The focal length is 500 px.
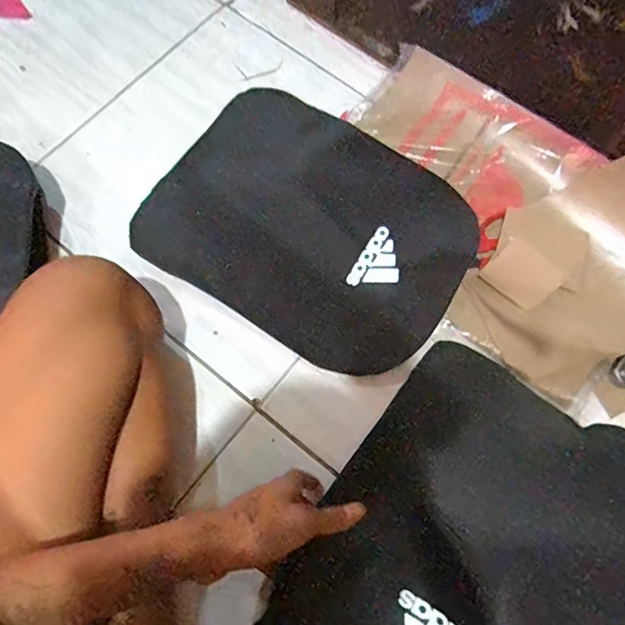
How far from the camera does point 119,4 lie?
0.722 metres

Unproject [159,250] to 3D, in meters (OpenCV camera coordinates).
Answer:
(-0.171, -0.070, 0.558)

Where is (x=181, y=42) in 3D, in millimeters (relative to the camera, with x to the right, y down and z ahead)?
(-184, -378, 699)

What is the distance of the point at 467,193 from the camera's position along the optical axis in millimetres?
601

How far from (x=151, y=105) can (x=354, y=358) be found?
42.2cm

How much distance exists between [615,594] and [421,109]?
1.863 ft

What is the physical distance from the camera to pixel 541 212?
0.596 m

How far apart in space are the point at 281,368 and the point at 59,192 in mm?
348

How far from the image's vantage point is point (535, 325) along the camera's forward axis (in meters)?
0.555

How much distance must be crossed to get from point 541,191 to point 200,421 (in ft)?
1.563

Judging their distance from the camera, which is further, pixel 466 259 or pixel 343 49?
pixel 343 49

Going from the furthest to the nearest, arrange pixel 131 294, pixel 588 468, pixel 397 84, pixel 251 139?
1. pixel 397 84
2. pixel 251 139
3. pixel 588 468
4. pixel 131 294

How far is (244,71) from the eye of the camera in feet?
2.219

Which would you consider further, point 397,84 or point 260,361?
point 397,84

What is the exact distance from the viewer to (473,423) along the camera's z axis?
20.62 inches

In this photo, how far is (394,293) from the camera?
55.5cm

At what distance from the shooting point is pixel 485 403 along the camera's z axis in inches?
20.92

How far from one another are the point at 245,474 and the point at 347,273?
0.796 ft

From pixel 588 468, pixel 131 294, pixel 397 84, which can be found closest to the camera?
pixel 131 294

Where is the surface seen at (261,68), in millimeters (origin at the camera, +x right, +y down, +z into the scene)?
(-70, -332, 680)

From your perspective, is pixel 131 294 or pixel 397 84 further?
pixel 397 84

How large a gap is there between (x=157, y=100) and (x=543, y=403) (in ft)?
1.956

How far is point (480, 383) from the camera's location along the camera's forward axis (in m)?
0.539
